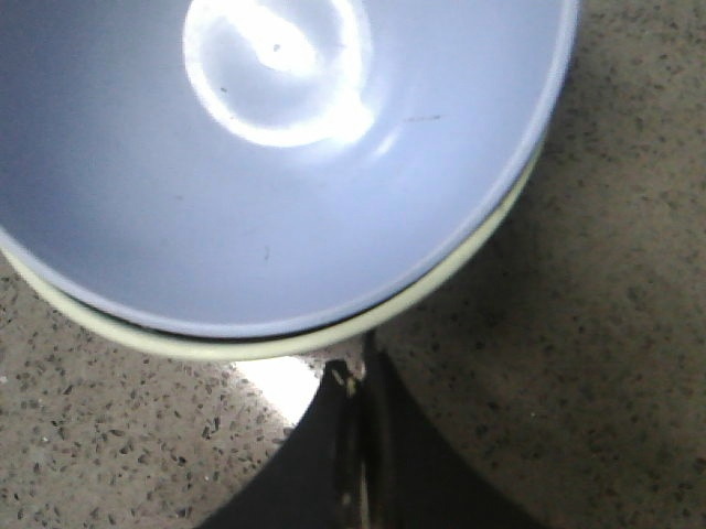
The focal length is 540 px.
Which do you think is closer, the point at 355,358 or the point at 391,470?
the point at 391,470

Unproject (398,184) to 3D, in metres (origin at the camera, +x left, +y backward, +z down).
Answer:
(-0.012, -0.132, -0.016)

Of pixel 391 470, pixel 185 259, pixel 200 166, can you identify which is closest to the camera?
pixel 391 470

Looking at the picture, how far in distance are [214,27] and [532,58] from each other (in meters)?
0.10

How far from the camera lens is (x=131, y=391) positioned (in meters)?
0.17

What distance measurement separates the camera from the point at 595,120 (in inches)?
6.58

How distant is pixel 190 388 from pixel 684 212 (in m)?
0.15

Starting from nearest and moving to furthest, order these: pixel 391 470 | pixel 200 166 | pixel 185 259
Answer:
1. pixel 391 470
2. pixel 185 259
3. pixel 200 166

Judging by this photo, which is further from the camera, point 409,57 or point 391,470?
point 409,57

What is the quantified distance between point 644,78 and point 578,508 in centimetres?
12.7

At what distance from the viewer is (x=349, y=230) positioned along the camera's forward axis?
0.13 meters

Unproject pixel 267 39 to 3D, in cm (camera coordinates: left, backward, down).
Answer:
(2.4, -16.3, -6.3)

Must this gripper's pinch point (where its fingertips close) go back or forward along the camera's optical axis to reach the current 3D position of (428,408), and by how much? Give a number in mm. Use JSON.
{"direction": "forward", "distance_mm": 39}

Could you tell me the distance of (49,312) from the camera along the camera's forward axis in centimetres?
17.6

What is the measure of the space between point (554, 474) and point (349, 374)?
0.08 m

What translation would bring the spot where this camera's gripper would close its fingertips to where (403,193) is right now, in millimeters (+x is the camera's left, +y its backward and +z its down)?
(-10, -12, -46)

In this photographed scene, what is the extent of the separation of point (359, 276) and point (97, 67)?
0.09m

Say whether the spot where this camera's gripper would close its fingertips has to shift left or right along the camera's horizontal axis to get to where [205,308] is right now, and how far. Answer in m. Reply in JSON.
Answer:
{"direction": "left", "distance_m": 0.034}

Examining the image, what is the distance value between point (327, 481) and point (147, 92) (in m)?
0.12

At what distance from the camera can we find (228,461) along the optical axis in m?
0.16

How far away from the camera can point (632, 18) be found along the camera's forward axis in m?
0.17

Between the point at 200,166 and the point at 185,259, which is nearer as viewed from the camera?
the point at 185,259

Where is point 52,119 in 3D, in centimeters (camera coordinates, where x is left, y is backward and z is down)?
(7.3, -13.5, -3.3)

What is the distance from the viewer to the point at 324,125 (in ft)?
0.52

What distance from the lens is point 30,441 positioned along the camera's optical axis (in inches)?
6.64

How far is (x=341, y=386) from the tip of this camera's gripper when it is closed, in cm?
2.0

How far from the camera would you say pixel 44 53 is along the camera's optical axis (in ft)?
0.44
